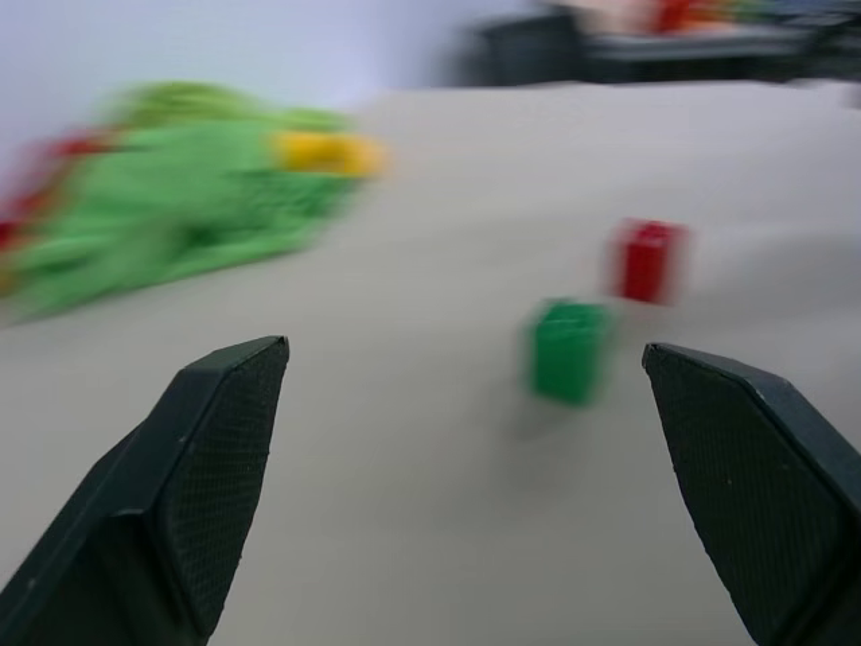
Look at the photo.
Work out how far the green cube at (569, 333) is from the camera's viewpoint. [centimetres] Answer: 23.7 cm.
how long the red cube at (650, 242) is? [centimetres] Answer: 4.8 cm.
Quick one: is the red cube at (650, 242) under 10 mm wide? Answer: No.
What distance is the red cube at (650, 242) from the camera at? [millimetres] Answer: 304 mm.
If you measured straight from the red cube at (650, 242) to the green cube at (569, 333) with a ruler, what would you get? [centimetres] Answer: 10.6 cm.
